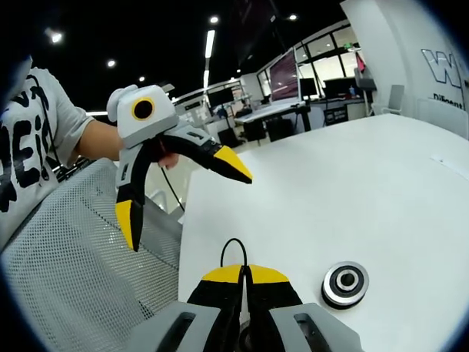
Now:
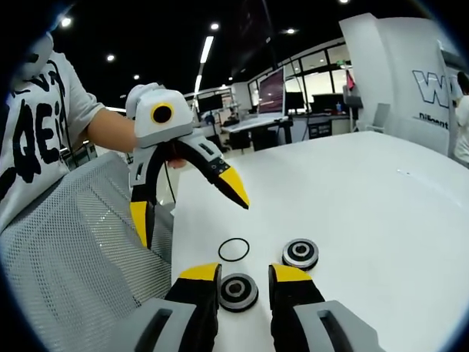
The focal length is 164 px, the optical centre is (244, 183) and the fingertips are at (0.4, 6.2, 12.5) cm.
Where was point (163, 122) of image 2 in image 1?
[145, 117]
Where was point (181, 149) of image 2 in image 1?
[169, 143]
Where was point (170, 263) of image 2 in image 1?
[178, 270]
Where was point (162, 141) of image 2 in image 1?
[148, 138]
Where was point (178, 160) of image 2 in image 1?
[169, 156]
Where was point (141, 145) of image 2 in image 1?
[126, 145]
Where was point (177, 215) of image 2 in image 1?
[185, 223]
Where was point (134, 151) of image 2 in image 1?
[120, 154]
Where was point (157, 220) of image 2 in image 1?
[162, 230]
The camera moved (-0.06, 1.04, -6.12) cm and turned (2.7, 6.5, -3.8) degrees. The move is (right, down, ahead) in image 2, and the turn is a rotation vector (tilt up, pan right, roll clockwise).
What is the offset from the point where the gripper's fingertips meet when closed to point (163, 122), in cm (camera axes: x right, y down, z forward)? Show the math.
Match in image 1: (145, 117)
Lens distortion: too large to triangulate
Depth by eye ≈ 16.9 cm
Right of the camera ≈ -9.8 cm
Down from the camera ≈ -7.4 cm
From the fingertips = (right, down, depth) - fingertips = (-9.8, -7.4, 16.9) - (0.4, 6.2, 12.5) = (-10.2, -13.6, 4.4) cm
Would the fingertips close on that exact spot? no
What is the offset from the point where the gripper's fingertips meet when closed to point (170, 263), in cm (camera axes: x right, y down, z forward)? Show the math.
Match in image 1: (178, 270)
Lens distortion: too large to triangulate
Depth by eye ≈ 21.2 cm
Right of the camera ≈ -11.5 cm
Down from the camera ≈ 12.2 cm
From the fingertips = (right, down, depth) - fingertips = (-11.5, 12.2, 21.2) - (0.4, 6.2, 12.5) = (-11.9, 6.0, 8.7) cm
Would the fingertips close on that exact spot? no
